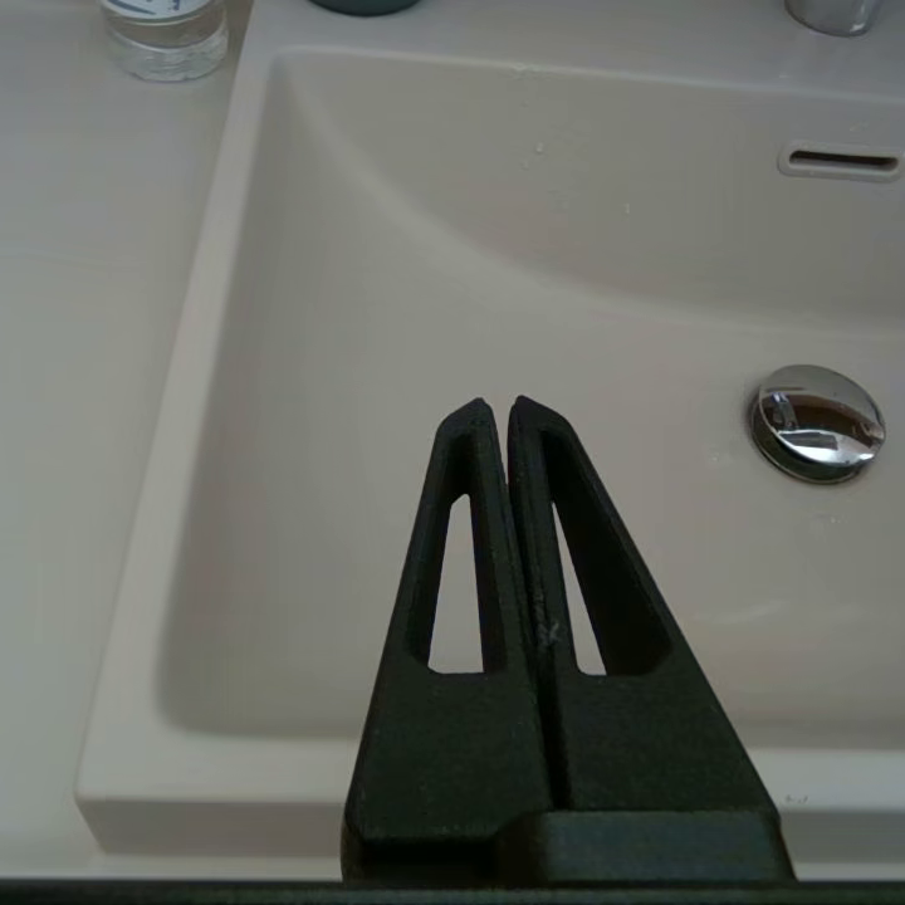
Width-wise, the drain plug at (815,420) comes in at 0.07m.
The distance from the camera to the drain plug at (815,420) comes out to 0.43m.
